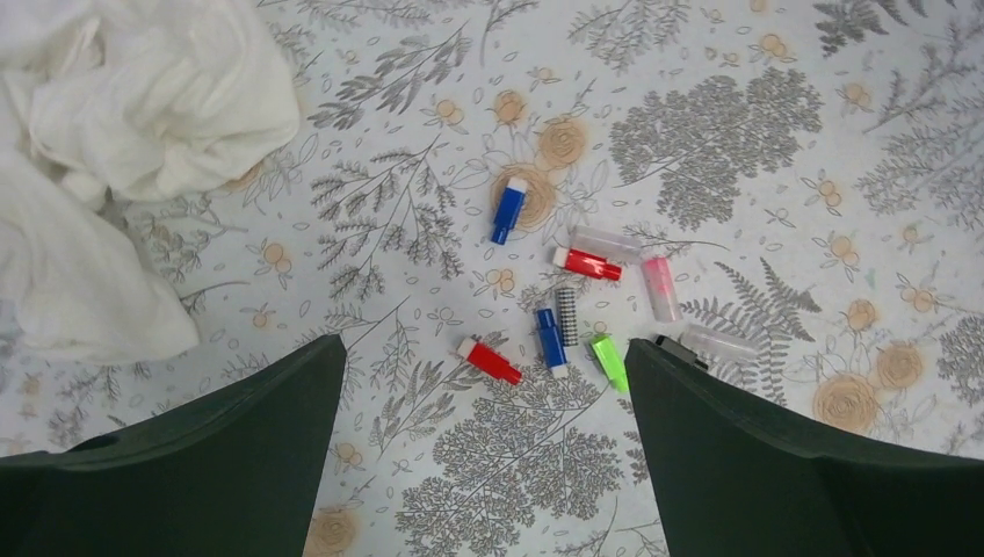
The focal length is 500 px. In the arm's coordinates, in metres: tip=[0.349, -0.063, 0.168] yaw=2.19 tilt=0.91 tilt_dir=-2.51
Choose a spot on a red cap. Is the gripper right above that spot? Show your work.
Red cap: pixel (476, 353)
Where the gripper would land: (492, 322)
Offset right in the picture ≈ -0.009 m
Offset up in the picture ≈ -0.018 m
Picture right, in the arm's axes = (cos(yaw), sin(yaw)) = (cos(2.19), sin(2.19)) = (-0.580, 0.814)
Picture up, in the arm's axes = (-sin(yaw), cos(yaw)) = (-0.814, -0.580)
Move = offset right × picture right + offset up × picture up = -0.009 × (-0.580, 0.814) + (-0.018) × (-0.814, -0.580) = (0.020, 0.003) m
New position = tip + move = (0.349, -0.063) + (0.020, 0.003) = (0.369, -0.060) m
Length of the move = √(0.020² + 0.003²) = 0.02022 m
Lined up (within 0.02 m)? 0.02022 ≥ 0.02, so no
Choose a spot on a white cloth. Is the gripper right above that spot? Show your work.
White cloth: pixel (149, 101)
Where the gripper would land: (492, 322)
Offset right in the picture ≈ -0.177 m
Offset up in the picture ≈ 0.114 m
Picture right, in the arm's axes = (cos(yaw), sin(yaw)) = (cos(2.19), sin(2.19)) = (-0.580, 0.814)
Picture up, in the arm's axes = (-sin(yaw), cos(yaw)) = (-0.814, -0.580)
Move = offset right × picture right + offset up × picture up = -0.177 × (-0.580, 0.814) + 0.114 × (-0.814, -0.580) = (0.010, -0.210) m
New position = tip + move = (0.349, -0.063) + (0.010, -0.210) = (0.359, -0.273) m
Length of the move = √(0.010² + (-0.210)²) = 0.210 m
Lined up (within 0.02 m)? 0.210 ≥ 0.02, so no
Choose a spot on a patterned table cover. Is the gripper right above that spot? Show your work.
Patterned table cover: pixel (750, 130)
Where the gripper would land: (492, 322)
Offset right in the picture ≈ 0.157 m
Offset up in the picture ≈ 0.119 m
Picture right, in the arm's axes = (cos(yaw), sin(yaw)) = (cos(2.19), sin(2.19)) = (-0.580, 0.814)
Picture up, in the arm's axes = (-sin(yaw), cos(yaw)) = (-0.814, -0.580)
Move = offset right × picture right + offset up × picture up = 0.157 × (-0.580, 0.814) + 0.119 × (-0.814, -0.580) = (-0.188, 0.059) m
New position = tip + move = (0.349, -0.063) + (-0.188, 0.059) = (0.161, -0.004) m
Length of the move = √((-0.188)² + 0.059²) = 0.197 m
Lined up (within 0.02 m)? 0.197 ≥ 0.02, so no
